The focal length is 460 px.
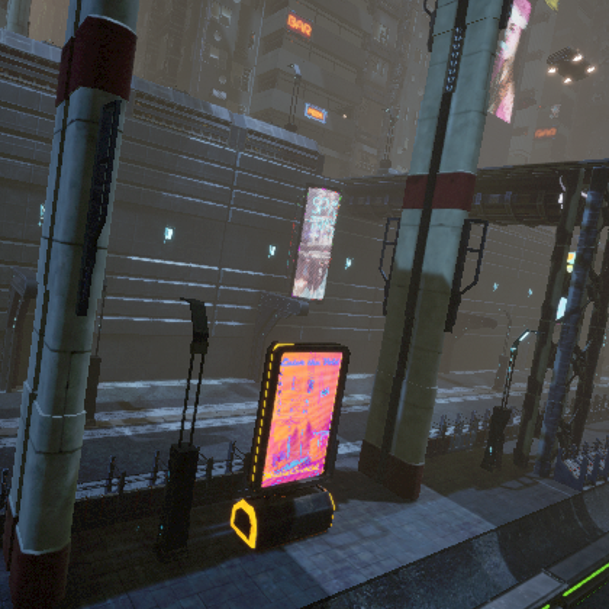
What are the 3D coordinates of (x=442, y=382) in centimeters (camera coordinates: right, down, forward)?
(959, 540, 3411)

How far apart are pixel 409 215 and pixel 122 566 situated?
12.5 metres

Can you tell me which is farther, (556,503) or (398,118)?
(398,118)

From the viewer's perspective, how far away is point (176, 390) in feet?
70.7

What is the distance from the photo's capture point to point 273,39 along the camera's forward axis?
36.0m

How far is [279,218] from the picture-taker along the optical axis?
25.4 metres

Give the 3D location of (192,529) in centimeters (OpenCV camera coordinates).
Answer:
(-281, 550, 1137)

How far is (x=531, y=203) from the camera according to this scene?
20249mm

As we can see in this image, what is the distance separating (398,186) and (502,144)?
133ft

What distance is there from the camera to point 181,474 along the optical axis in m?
9.86

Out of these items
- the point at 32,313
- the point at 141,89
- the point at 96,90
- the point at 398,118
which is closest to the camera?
the point at 96,90

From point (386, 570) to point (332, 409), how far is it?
3849mm

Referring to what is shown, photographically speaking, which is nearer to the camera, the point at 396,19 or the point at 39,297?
the point at 39,297

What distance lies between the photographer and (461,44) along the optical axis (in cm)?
1452

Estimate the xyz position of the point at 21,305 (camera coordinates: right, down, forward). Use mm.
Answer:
(-10665, 11, 16493)

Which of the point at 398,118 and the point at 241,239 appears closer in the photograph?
the point at 241,239

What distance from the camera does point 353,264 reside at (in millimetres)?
29944

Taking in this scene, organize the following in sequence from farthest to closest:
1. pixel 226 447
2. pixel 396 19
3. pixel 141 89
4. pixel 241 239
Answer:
pixel 396 19 > pixel 241 239 > pixel 141 89 > pixel 226 447

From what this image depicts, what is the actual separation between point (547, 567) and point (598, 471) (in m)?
7.36

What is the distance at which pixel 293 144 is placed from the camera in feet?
84.6

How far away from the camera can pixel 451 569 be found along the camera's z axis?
12781 millimetres

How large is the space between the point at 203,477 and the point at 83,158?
349 inches

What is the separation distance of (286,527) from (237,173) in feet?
56.4
